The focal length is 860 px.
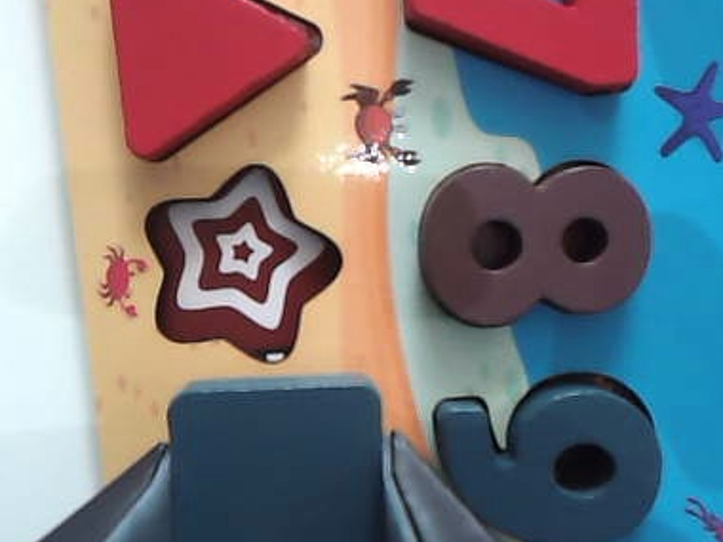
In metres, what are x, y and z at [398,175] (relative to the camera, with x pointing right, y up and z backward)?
(0.006, 0.016, -0.144)

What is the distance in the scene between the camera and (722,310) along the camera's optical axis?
0.497 feet

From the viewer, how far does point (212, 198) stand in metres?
0.14

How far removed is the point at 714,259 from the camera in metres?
0.15

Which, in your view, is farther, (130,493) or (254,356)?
(254,356)

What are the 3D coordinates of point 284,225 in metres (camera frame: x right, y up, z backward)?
(-0.013, 0.007, -0.141)

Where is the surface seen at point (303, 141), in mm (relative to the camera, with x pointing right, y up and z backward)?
(-9, 21, -141)

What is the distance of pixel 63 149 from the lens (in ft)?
0.44

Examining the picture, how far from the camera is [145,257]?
0.451ft

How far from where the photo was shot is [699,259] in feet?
0.49

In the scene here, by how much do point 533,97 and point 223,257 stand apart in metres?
0.06

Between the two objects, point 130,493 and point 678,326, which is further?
point 678,326

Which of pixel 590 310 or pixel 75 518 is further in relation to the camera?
pixel 590 310

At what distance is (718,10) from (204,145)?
8.8 centimetres

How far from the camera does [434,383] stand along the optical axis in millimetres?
145

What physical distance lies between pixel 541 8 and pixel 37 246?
3.45 inches

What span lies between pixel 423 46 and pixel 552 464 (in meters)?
0.07

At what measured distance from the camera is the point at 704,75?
0.491ft

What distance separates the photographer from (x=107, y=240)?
137 millimetres

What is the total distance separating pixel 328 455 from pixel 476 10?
74 mm

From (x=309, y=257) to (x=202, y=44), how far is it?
37 millimetres
